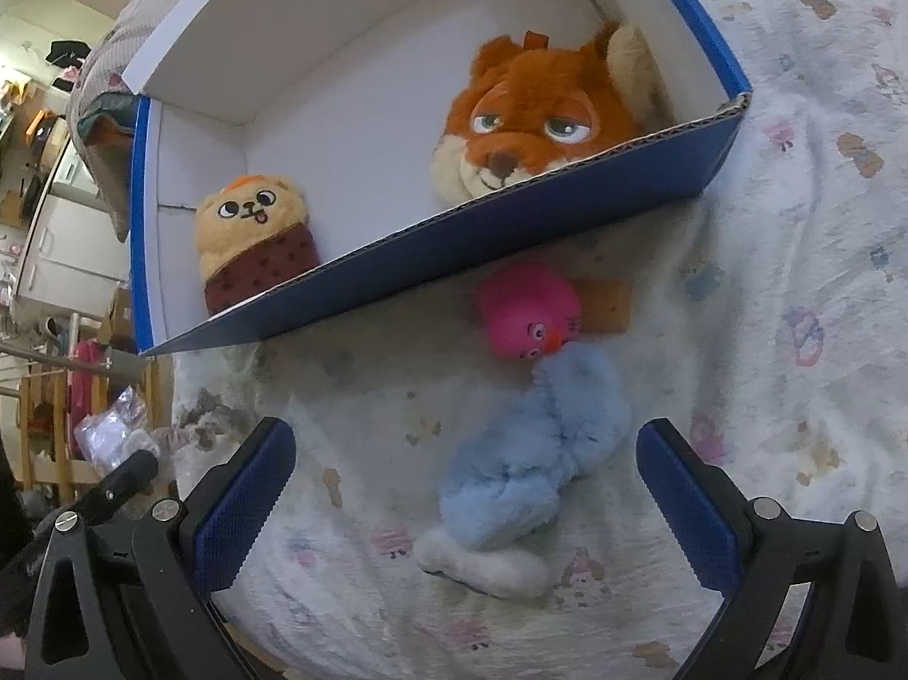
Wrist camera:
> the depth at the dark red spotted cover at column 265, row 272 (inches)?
9.8 inches or so.
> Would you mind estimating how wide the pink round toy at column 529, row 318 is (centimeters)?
The pink round toy at column 529, row 318: about 4.3 centimeters.
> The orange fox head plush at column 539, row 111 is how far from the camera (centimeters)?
The orange fox head plush at column 539, row 111 sits about 16.5 centimeters away.
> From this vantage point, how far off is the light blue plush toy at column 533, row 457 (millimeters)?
Around 151 millimeters.
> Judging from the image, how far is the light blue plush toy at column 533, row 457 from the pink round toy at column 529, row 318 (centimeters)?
I'd say 5.6 centimeters.
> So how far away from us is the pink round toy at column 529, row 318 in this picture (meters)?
0.164 meters, roughly.
